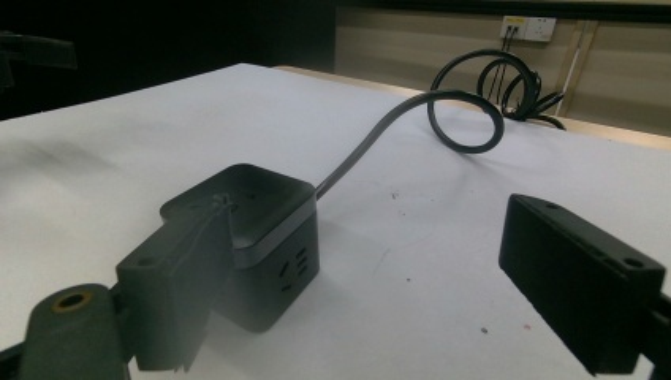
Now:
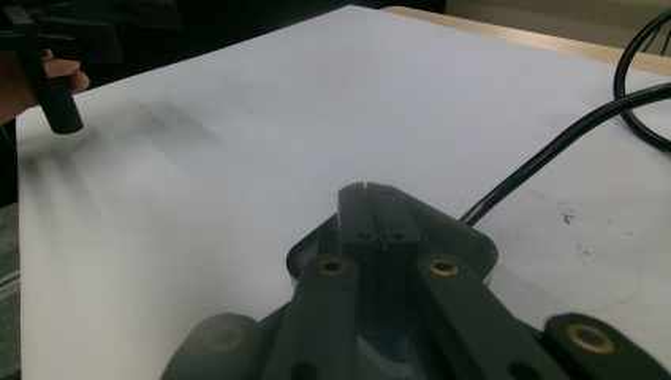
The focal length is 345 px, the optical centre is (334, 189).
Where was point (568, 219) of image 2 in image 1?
[395, 196]
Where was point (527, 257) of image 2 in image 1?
[364, 221]
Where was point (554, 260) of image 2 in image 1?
[382, 221]
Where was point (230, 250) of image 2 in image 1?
[122, 245]
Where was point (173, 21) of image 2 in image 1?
[67, 62]
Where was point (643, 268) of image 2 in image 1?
[437, 218]
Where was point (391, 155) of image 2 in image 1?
[269, 167]
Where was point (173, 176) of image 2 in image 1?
[65, 197]
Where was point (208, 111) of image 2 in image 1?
[103, 145]
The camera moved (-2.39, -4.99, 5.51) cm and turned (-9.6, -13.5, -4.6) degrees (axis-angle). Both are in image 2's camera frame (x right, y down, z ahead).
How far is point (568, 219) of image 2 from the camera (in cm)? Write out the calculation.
Same point in image 1: (395, 196)
Lens distortion: small
With the camera's turn undone = (395, 196) rotated by (9.6, 13.5, 4.6) degrees = (487, 145)
Disparity in x = 487 - 568 = -81 px
Pixels from centre = 487 - 334 = 153 px
Depth = (focal length * move right - pixels from centre * move ahead) / disparity = (345 * (-2.39) - 153 * 5.51) / (-81) = (-824.55 - 843.03) / (-81) = -1667.58 / (-81) = 20.6 cm
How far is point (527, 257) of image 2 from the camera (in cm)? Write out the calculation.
Same point in image 1: (364, 221)
Lens distortion: small
With the camera's turn undone = (364, 221) rotated by (9.6, 13.5, 4.6) degrees = (449, 169)
Disparity in y = 169 - 257 = -88 px
Pixels from centre = 169 - 189 = -20 px
Depth = (focal length * move down - pixels from centre * move ahead) / disparity = (345 * (-4.99) - (-20) * 5.51) / (-88) = (-1721.55 - (-110.2)) / (-88) = -1611.35 / (-88) = 18.3 cm
